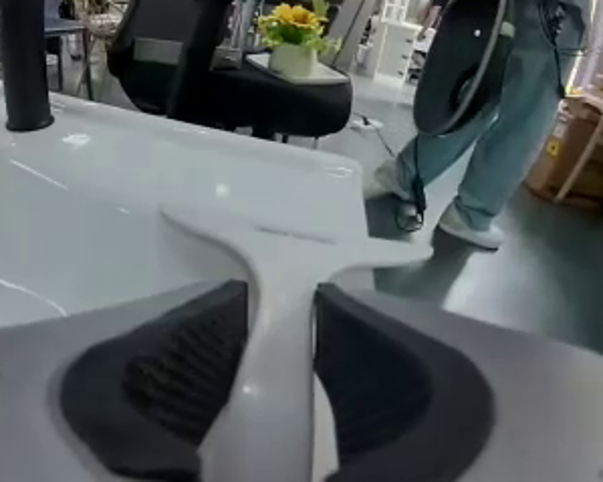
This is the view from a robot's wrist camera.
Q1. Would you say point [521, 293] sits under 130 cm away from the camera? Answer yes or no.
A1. yes

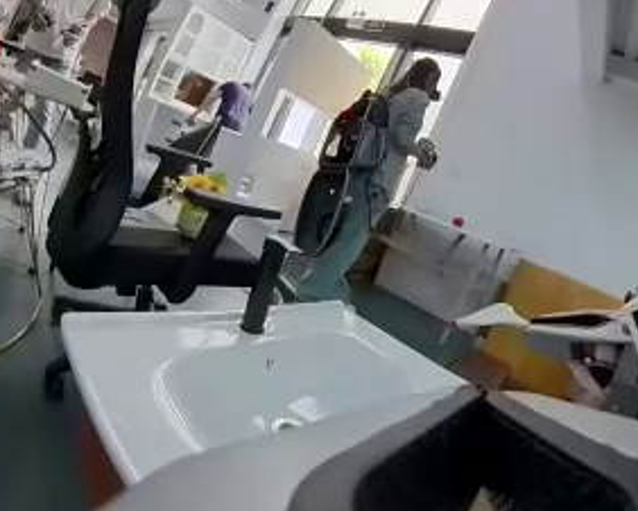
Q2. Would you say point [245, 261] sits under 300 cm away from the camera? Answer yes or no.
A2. yes

